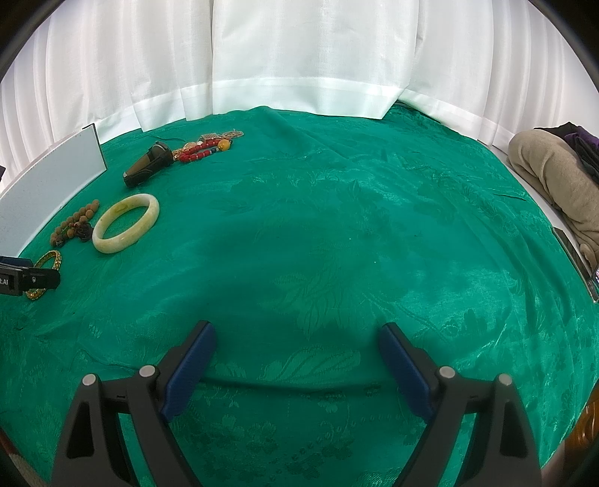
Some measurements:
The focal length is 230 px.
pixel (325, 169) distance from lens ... 22.1 centimetres
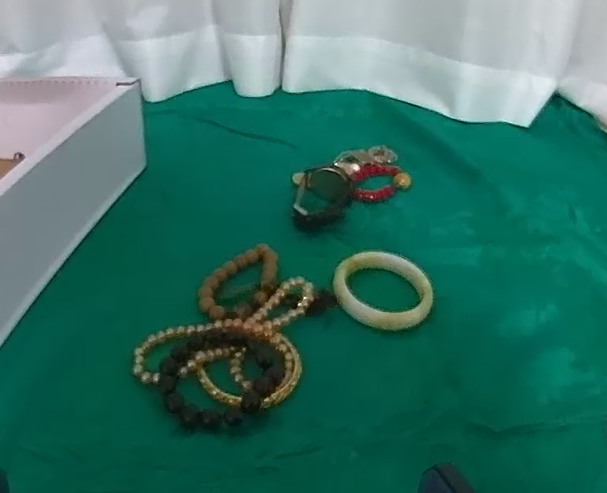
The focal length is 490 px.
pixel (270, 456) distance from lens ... 24.6 centimetres
